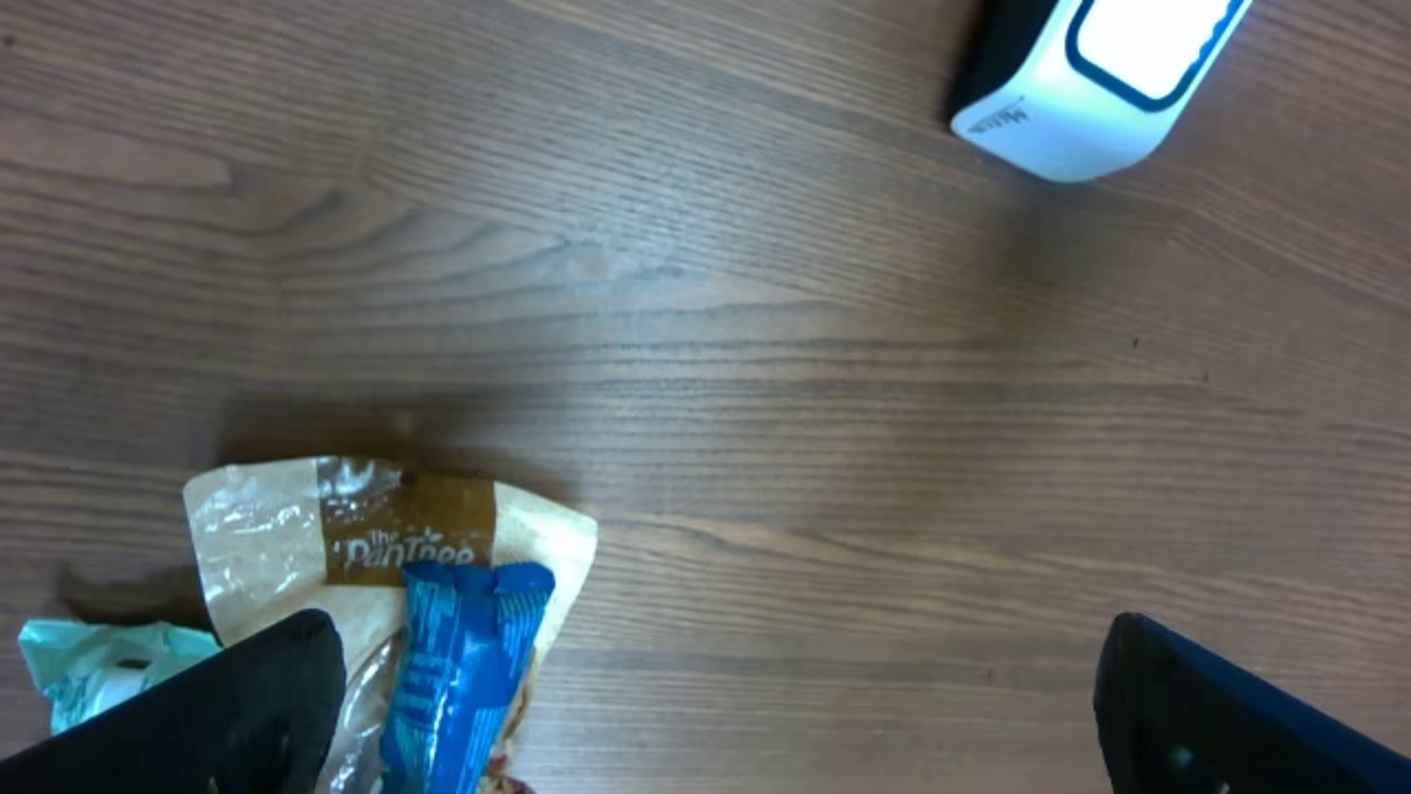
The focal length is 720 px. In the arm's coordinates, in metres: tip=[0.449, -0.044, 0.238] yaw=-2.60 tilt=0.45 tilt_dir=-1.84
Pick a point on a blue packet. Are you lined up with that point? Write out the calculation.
Blue packet: at (477, 605)
Where the gripper would land: (527, 393)
Error right in the picture ≈ -0.026 m
Error up in the picture ≈ -0.069 m
Picture right, in the arm's axes = (cos(yaw), sin(yaw)) = (cos(-2.60), sin(-2.60)) = (-0.857, -0.516)
Picture up, in the arm's axes = (-sin(yaw), cos(yaw)) = (0.516, -0.857)
Move = error right × picture right + error up × picture up = -0.026 × (-0.857, -0.516) + (-0.069) × (0.516, -0.857) = (-0.013, 0.073) m
New position = tip + move = (0.449, -0.044) + (-0.013, 0.073) = (0.436, 0.029) m
Length of the move = √((-0.013)² + 0.073²) = 0.074 m
Lined up (within 0.02 m)? 0.074 ≥ 0.02, so no
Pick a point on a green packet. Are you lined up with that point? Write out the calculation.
Green packet: at (95, 664)
Where the gripper would land: (527, 393)
Error right in the picture ≈ -0.159 m
Error up in the picture ≈ -0.090 m
Picture right, in the arm's axes = (cos(yaw), sin(yaw)) = (cos(-2.60), sin(-2.60)) = (-0.857, -0.516)
Picture up, in the arm's axes = (-sin(yaw), cos(yaw)) = (0.516, -0.857)
Move = error right × picture right + error up × picture up = -0.159 × (-0.857, -0.516) + (-0.090) × (0.516, -0.857) = (0.090, 0.159) m
New position = tip + move = (0.449, -0.044) + (0.090, 0.159) = (0.539, 0.115) m
Length of the move = √(0.090² + 0.159²) = 0.183 m
Lined up (within 0.02 m)? 0.183 ≥ 0.02, so no
